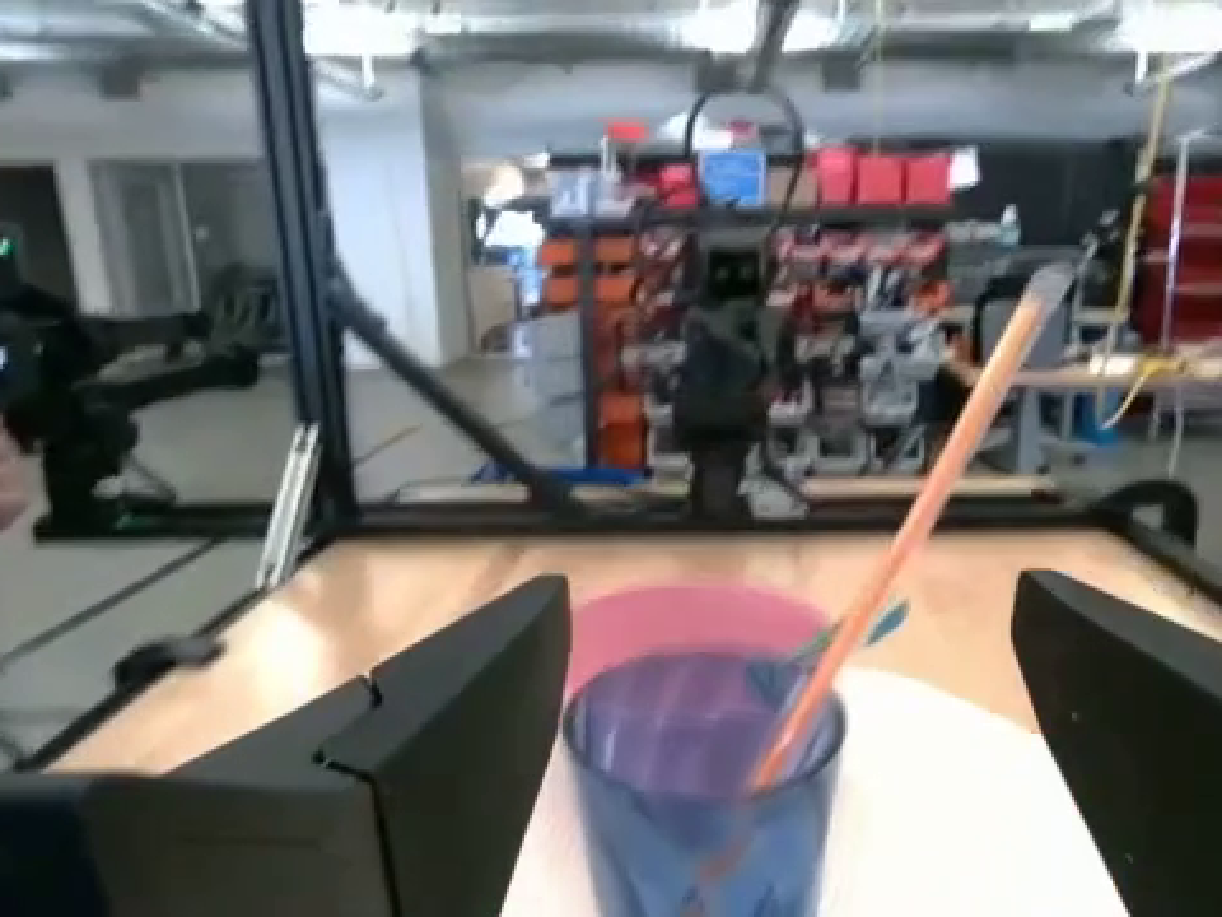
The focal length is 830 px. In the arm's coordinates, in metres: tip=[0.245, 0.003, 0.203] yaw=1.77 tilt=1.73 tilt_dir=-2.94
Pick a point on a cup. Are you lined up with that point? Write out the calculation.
Cup: pixel (701, 852)
Going straight down, the gripper lands: below the picture
Error right in the picture ≈ -0.015 m
Error up in the picture ≈ 0.096 m
Picture right, in the arm's axes = (cos(yaw), sin(yaw)) = (cos(1.77), sin(1.77)) = (-0.198, 0.980)
Picture up, in the arm's axes = (-sin(yaw), cos(yaw)) = (-0.980, -0.198)
Move = error right × picture right + error up × picture up = -0.015 × (-0.198, 0.980) + 0.096 × (-0.980, -0.198) = (-0.091, -0.034) m
New position = tip + move = (0.245, 0.003) + (-0.091, -0.034) = (0.154, -0.031) m
Distance to move = √((-0.091)² + (-0.034)²) = 0.097 m
Lined up (within 0.02 m)? 0.097 ≥ 0.02, so no
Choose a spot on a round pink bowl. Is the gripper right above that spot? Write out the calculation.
Round pink bowl: pixel (696, 615)
Going straight down, the gripper lands: below the picture
Error right in the picture ≈ -0.022 m
Error up in the picture ≈ 0.339 m
Picture right, in the arm's axes = (cos(yaw), sin(yaw)) = (cos(1.77), sin(1.77)) = (-0.198, 0.980)
Picture up, in the arm's axes = (-sin(yaw), cos(yaw)) = (-0.980, -0.198)
Move = error right × picture right + error up × picture up = -0.022 × (-0.198, 0.980) + 0.339 × (-0.980, -0.198) = (-0.328, -0.089) m
New position = tip + move = (0.245, 0.003) + (-0.328, -0.089) = (-0.083, -0.086) m
Distance to move = √((-0.328)² + (-0.089)²) = 0.340 m
Lined up (within 0.02 m)? 0.340 ≥ 0.02, so no
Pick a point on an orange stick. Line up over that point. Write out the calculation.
Orange stick: pixel (1047, 289)
Going straight down, the gripper lands: below the picture
Error right in the picture ≈ 0.098 m
Error up in the picture ≈ 0.165 m
Picture right, in the arm's axes = (cos(yaw), sin(yaw)) = (cos(1.77), sin(1.77)) = (-0.198, 0.980)
Picture up, in the arm's axes = (-sin(yaw), cos(yaw)) = (-0.980, -0.198)
Move = error right × picture right + error up × picture up = 0.098 × (-0.198, 0.980) + 0.165 × (-0.980, -0.198) = (-0.181, 0.063) m
New position = tip + move = (0.245, 0.003) + (-0.181, 0.063) = (0.064, 0.066) m
Distance to move = √((-0.181)² + 0.063²) = 0.192 m
Lined up to begin with (within 0.02 m)? 0.192 ≥ 0.02, so no
